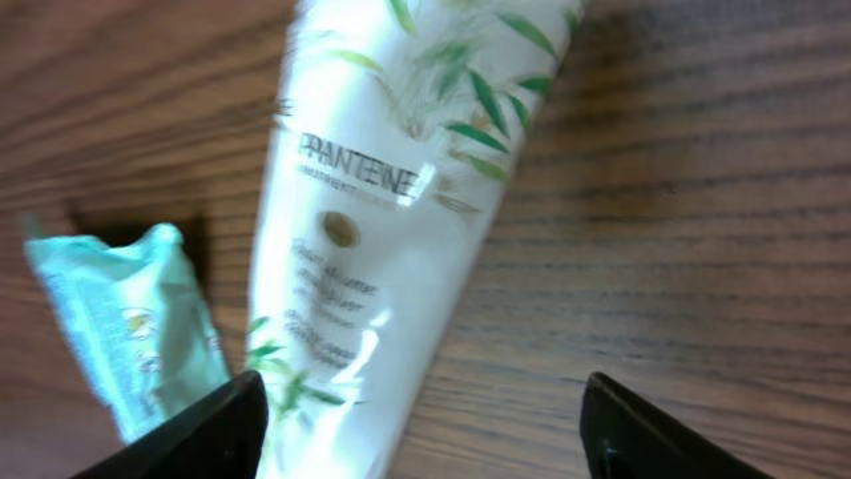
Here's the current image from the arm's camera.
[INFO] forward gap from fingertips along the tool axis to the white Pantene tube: 3.5 cm.
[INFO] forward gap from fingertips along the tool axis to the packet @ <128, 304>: 5.9 cm.
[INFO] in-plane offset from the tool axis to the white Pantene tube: 0.1 cm to the left, then 6.4 cm up.
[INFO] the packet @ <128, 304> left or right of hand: Left.
